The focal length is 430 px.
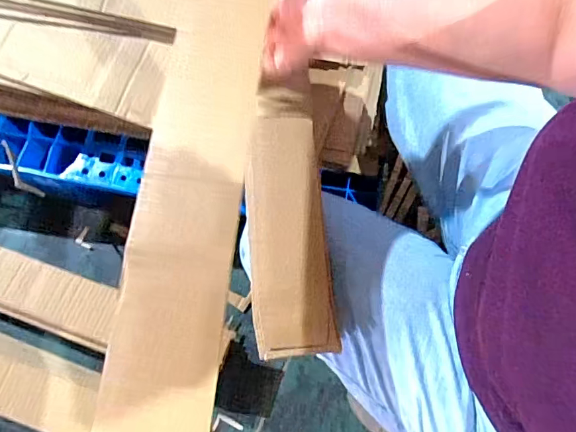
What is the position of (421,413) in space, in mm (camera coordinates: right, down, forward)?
(139, 205, 447)

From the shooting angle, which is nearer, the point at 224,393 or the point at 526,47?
the point at 526,47

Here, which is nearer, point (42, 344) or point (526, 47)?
point (526, 47)

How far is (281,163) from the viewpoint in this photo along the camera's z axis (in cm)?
50.2

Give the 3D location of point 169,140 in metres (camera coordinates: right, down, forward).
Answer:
(-0.165, -0.106, 0.601)

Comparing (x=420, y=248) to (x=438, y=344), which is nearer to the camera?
(x=438, y=344)

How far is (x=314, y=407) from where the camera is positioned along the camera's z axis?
73.6 centimetres

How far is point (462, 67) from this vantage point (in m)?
0.403

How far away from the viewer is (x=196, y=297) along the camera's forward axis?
11.89 inches

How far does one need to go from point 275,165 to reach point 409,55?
0.185 metres

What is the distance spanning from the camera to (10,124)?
2.238 feet

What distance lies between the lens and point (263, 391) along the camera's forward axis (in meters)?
0.736

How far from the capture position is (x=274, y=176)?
0.499 metres

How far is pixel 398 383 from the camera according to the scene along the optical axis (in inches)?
17.91

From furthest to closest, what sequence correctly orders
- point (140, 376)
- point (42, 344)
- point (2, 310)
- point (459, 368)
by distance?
point (42, 344), point (2, 310), point (459, 368), point (140, 376)

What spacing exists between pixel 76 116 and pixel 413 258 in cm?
54.5

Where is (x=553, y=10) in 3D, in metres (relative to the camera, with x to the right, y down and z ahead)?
(0.222, -0.171, 0.359)

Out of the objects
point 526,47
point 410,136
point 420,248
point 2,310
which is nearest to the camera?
point 526,47

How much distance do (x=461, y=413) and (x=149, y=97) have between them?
53.8cm

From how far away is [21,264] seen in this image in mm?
668

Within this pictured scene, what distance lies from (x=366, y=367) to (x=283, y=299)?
4.75 inches

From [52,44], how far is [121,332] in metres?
0.490

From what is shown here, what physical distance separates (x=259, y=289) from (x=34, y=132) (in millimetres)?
486
